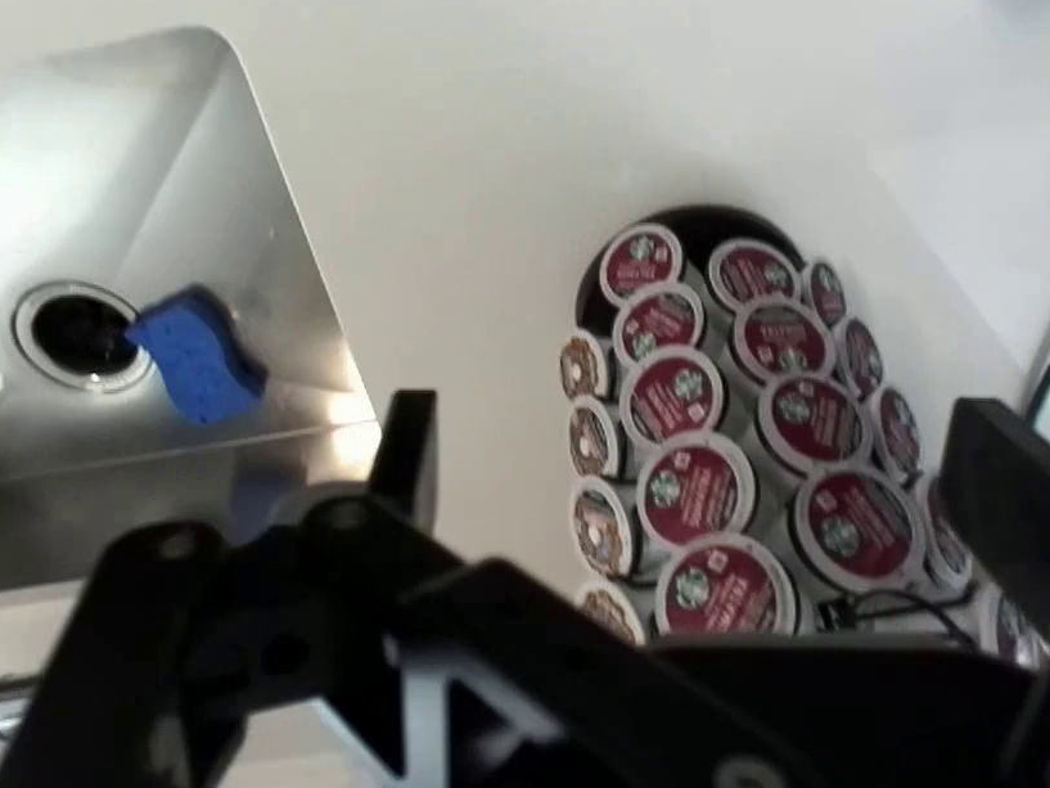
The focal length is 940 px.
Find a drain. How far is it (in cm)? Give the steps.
Location: (73, 316)
Edges: (15, 317), (144, 353)
Apparent span = √((144 - 15)² + (353 - 317)²) = 134 px
True span ≈ 11.0 cm
Depth = focal length × true span / apparent span = 940 × 11.0 / 134 = 77.2 cm
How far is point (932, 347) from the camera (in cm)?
63.1
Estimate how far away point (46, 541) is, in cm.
86.3
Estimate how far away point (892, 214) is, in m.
0.572
